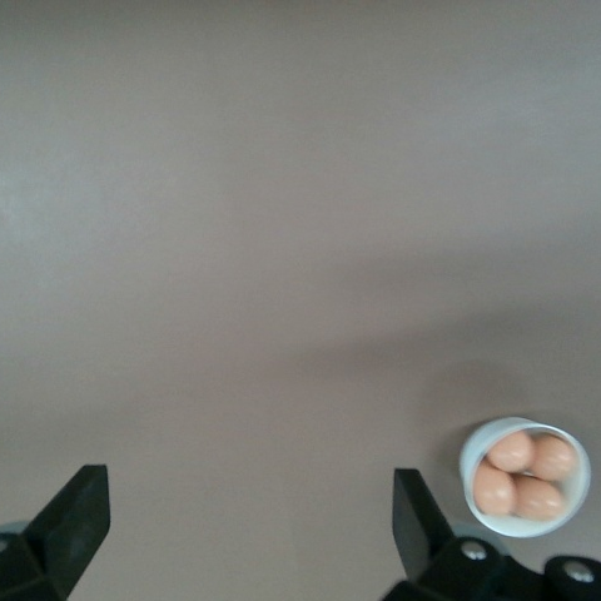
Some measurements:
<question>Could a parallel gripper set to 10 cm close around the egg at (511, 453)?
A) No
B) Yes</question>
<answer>B</answer>
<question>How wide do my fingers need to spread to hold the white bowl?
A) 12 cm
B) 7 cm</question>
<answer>A</answer>
